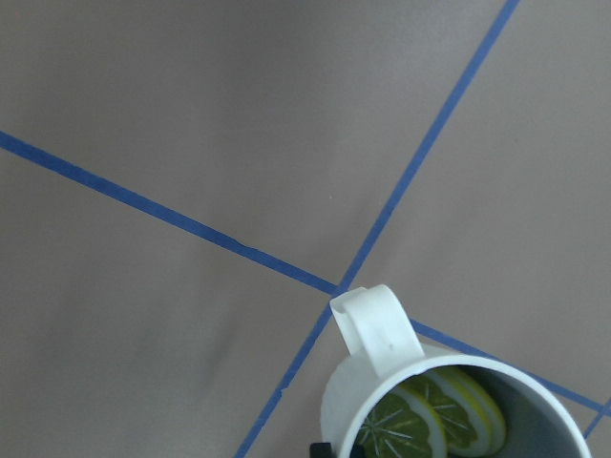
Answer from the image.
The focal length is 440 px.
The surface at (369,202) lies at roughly 36.1 centimetres from the camera.
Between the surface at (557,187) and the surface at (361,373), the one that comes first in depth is the surface at (361,373).
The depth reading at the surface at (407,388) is 17.4 centimetres.
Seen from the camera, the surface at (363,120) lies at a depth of 33.8 centimetres.
